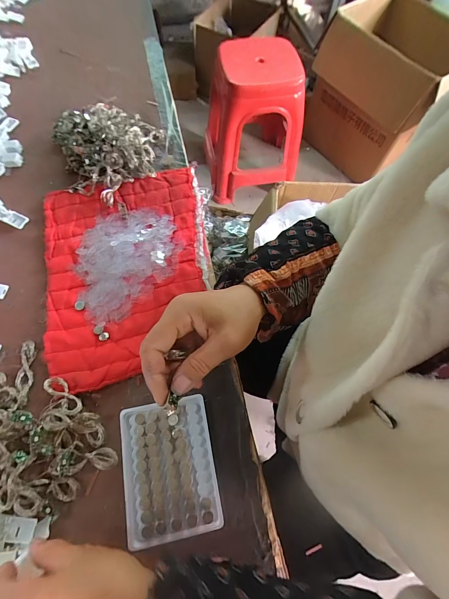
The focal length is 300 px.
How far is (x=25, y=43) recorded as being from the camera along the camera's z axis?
60.9cm

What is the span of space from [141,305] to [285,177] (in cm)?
116.1

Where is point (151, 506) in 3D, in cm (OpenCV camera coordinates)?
(-7.4, 20.9, 29.9)

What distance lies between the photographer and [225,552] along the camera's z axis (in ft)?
0.94

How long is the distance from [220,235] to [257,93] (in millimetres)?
542

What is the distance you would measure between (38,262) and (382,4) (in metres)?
1.74

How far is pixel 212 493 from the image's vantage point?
311 millimetres

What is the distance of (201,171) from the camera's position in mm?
1389

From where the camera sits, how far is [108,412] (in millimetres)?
340

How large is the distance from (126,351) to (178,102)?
1.69 meters

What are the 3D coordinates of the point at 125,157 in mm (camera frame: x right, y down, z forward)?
(-155, -224, 466)

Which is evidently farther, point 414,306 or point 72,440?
point 72,440

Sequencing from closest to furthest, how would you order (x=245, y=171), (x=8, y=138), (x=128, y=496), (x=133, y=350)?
(x=128, y=496) < (x=133, y=350) < (x=8, y=138) < (x=245, y=171)

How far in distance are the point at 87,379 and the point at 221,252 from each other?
608mm

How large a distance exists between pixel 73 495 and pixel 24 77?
29.07 inches

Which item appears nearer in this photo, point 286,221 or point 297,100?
point 286,221

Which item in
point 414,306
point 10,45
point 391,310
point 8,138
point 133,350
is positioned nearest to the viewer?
point 414,306

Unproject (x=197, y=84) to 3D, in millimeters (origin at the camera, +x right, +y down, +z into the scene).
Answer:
(-166, -1298, 1786)

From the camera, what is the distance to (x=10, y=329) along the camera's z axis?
0.38 metres

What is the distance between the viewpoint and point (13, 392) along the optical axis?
34.1 centimetres

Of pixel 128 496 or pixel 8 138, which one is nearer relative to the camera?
pixel 128 496

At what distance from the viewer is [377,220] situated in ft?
0.78

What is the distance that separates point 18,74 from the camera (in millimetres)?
579
